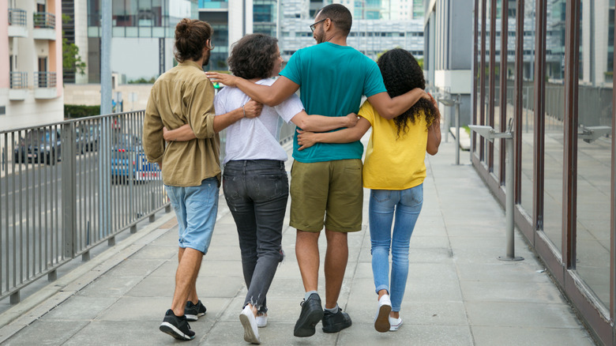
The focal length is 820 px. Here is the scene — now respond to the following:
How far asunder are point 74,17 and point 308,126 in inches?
2977

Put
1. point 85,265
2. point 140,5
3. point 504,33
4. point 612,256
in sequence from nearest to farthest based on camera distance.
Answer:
point 612,256 → point 85,265 → point 504,33 → point 140,5

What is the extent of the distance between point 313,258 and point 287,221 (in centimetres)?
457

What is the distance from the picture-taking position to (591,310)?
4.86 meters

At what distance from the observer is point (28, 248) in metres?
5.86

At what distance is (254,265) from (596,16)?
261 cm

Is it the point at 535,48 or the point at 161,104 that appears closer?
the point at 161,104

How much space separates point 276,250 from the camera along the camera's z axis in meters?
4.82

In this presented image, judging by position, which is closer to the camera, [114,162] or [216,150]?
[216,150]

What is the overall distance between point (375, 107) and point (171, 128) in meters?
1.21

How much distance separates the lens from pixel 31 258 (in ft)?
19.6

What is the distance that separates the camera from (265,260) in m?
4.78

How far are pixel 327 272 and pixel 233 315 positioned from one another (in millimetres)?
815

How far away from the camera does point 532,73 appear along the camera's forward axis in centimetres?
817

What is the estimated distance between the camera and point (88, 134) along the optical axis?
7262 millimetres

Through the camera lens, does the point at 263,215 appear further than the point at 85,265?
No

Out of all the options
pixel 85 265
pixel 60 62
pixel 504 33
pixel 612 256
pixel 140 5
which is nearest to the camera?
pixel 612 256

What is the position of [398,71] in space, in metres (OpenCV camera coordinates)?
(0.53, -0.59, 4.79)

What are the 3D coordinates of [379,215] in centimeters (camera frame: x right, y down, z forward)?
(42, 25, 488)

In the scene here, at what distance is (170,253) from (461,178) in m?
7.35

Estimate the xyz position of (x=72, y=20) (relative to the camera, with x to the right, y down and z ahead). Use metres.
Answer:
(-21.76, -14.11, 75.81)

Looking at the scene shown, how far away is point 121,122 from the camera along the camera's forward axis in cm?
830

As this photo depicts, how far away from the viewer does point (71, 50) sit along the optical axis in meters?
69.1
